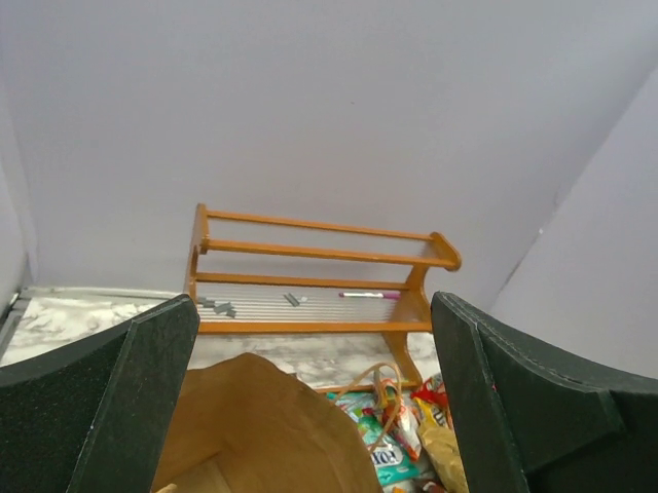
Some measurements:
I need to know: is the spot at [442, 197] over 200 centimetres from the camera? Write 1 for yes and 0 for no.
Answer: 0
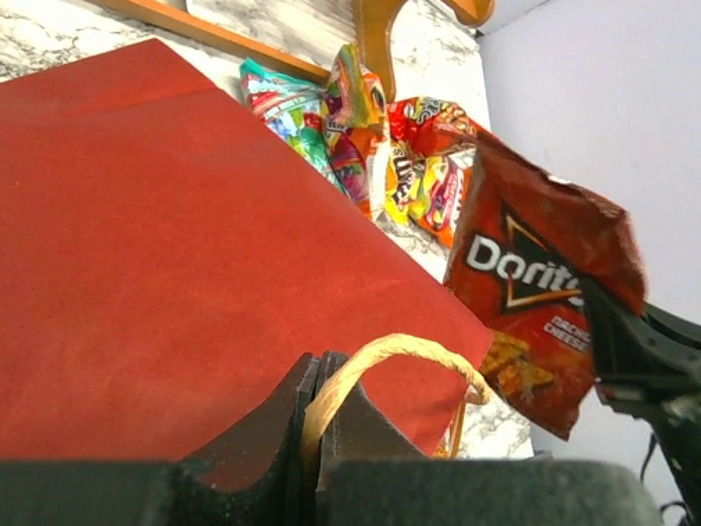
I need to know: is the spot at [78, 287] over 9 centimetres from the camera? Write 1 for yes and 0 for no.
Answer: 1
